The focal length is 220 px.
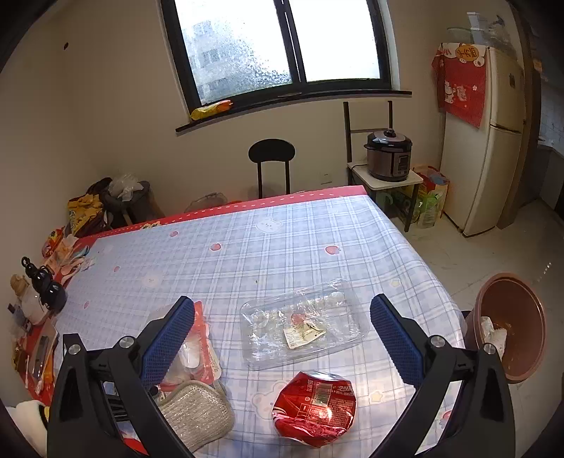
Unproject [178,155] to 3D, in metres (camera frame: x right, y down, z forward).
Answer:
(-0.644, -0.495, 1.197)

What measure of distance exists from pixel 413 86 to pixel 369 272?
149.3 centimetres

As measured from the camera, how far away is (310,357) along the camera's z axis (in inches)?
10.75

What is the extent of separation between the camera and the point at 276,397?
234 millimetres

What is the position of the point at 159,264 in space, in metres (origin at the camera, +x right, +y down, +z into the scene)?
(-0.312, 0.077, 0.491)

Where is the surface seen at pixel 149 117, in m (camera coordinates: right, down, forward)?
(-0.810, -0.723, 1.017)

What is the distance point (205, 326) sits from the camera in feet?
0.971

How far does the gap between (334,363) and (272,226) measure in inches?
13.37

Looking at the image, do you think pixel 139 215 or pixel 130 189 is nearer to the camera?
pixel 130 189

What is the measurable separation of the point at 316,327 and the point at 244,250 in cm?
24.2

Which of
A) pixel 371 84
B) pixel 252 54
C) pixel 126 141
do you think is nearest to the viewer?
pixel 252 54

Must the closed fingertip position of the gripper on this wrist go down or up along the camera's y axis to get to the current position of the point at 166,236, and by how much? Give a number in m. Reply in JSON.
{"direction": "up", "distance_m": 0.031}

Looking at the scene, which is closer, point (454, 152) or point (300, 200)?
point (300, 200)

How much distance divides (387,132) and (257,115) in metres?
0.756

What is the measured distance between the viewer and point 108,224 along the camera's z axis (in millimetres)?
913

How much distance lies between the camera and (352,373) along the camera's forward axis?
0.785 feet

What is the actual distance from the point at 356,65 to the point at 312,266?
1.456 meters

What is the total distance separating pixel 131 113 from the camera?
0.967m

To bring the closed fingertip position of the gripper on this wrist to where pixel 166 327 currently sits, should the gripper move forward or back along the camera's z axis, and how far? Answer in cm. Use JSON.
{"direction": "back", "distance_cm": 5.0}

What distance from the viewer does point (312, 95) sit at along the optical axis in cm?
108.3

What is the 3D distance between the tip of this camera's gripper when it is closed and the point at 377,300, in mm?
57

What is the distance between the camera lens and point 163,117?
1.037 metres

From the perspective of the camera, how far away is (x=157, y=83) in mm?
903

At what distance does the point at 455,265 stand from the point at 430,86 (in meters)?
1.268

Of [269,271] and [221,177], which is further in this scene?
[221,177]

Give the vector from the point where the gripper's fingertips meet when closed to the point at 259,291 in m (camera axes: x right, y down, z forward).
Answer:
(-0.039, 0.067, 0.251)

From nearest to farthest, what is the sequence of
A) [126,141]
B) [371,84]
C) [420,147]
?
[126,141], [371,84], [420,147]
